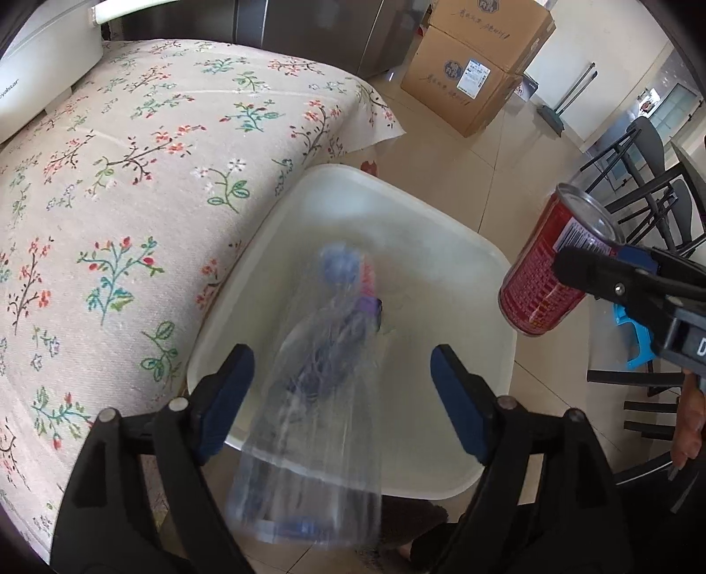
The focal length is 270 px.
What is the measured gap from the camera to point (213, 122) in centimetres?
14.2

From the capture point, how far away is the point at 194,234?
4.37 inches

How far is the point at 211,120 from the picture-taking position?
0.14 m

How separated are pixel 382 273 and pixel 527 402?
1.662 feet

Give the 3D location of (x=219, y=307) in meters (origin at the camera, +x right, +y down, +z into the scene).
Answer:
(-0.068, 0.017, 0.141)

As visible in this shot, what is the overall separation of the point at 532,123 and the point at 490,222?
4.387ft

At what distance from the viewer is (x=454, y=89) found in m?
0.70

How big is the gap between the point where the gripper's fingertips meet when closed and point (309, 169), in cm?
13.2

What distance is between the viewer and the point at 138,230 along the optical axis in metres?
0.10

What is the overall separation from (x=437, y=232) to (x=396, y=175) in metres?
0.42

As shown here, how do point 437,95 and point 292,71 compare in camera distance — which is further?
point 437,95

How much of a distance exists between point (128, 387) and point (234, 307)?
0.276ft

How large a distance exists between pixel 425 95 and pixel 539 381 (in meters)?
0.97

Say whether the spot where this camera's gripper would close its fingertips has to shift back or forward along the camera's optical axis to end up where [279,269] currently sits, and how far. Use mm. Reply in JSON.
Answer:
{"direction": "forward", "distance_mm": 84}

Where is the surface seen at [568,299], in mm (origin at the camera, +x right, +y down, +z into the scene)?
(123, 12, 108)

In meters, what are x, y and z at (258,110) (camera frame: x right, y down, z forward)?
(-0.057, -0.115, 0.155)

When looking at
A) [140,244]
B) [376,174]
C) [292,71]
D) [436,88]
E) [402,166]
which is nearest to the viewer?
[140,244]

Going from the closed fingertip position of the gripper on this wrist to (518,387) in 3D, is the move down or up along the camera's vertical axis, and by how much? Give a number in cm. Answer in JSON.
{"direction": "down", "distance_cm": 21.3}

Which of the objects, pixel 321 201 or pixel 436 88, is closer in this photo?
pixel 321 201

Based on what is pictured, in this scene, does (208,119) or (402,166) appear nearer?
(208,119)

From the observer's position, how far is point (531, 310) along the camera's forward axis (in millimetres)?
128

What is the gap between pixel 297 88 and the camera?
176 mm

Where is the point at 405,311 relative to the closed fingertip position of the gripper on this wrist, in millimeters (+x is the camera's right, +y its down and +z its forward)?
(83, 8, 213)

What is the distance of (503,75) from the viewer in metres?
0.54

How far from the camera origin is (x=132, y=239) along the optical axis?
0.10m

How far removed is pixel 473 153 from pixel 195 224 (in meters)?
0.91

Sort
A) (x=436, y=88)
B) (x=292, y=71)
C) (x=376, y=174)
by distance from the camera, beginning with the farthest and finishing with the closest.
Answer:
(x=436, y=88), (x=376, y=174), (x=292, y=71)
